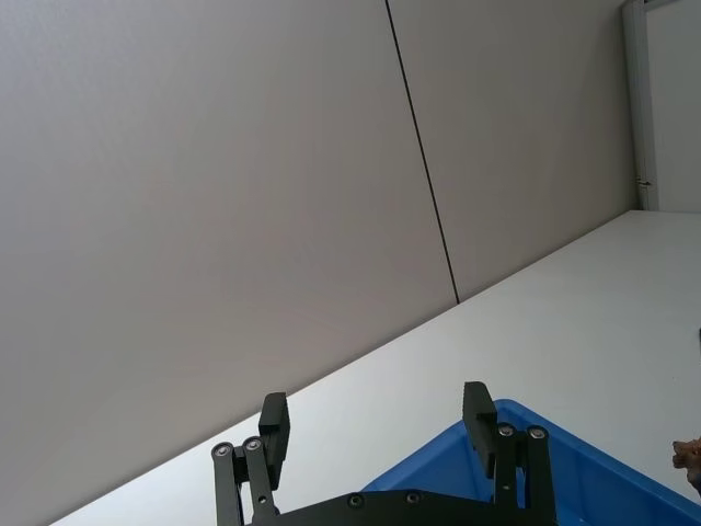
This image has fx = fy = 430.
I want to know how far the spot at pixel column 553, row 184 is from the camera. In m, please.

0.715 metres

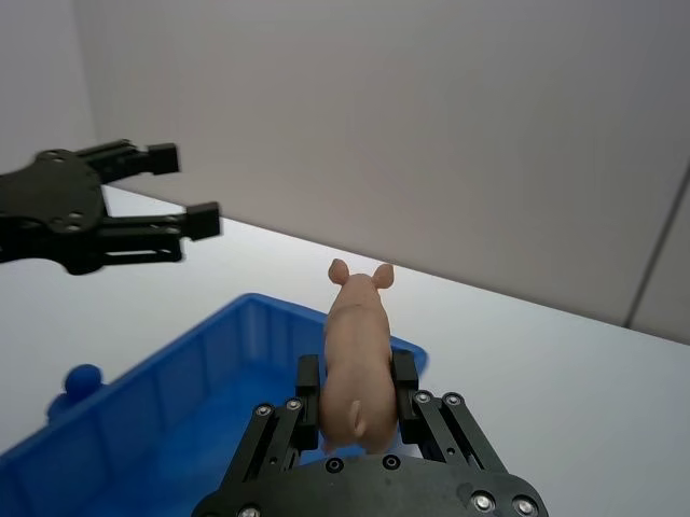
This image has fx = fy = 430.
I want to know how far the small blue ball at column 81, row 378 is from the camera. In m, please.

0.327 metres

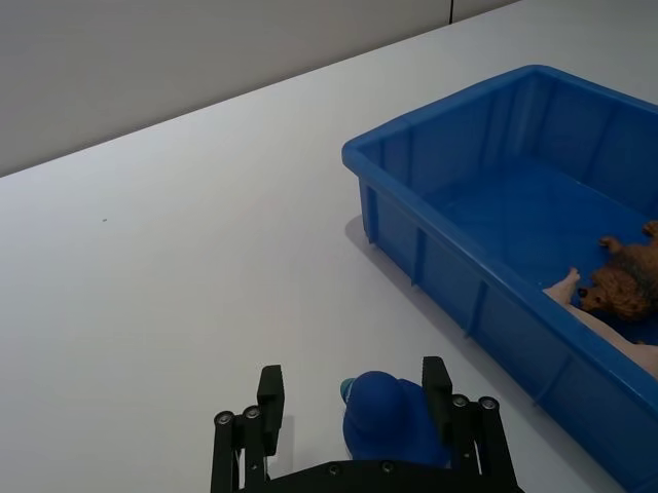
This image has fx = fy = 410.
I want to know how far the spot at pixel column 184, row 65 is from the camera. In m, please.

0.429 metres

